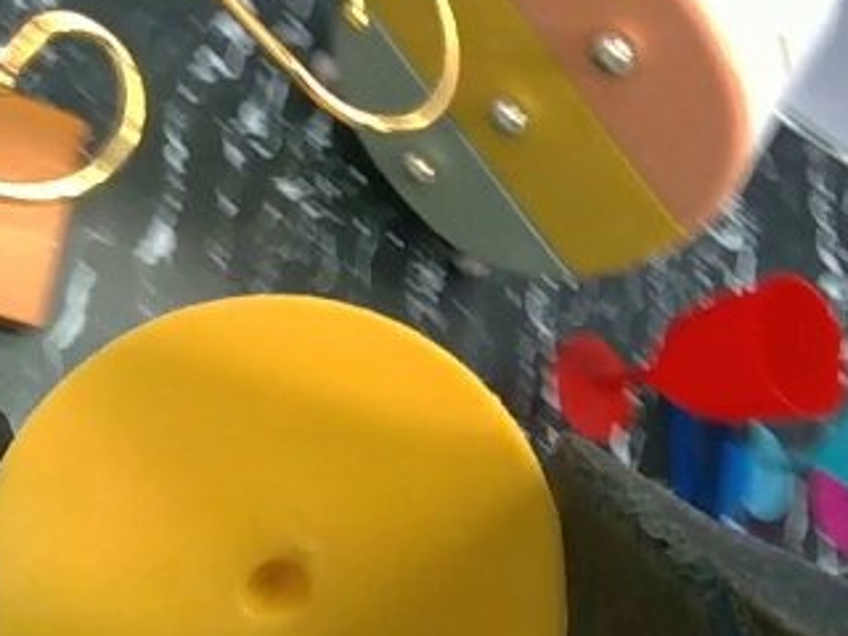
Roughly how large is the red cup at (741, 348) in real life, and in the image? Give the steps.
True size ≈ 10.9 cm
Edges: (657, 353), (845, 344)
Size in the image = √((845 − 657)² + (353 − 344)²) = 188 px
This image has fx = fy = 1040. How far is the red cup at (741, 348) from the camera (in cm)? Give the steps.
Depth = focal length × true size ÷ size in the image = 1040 × 10.9 ÷ 188 = 60.3 cm
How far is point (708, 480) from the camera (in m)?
0.735
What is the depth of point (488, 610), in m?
0.125
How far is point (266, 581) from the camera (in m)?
0.127
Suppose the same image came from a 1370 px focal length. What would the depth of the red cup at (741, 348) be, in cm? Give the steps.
Depth = focal length × true size ÷ size in the image = 1370 × 10.9 ÷ 188 = 79.4 cm
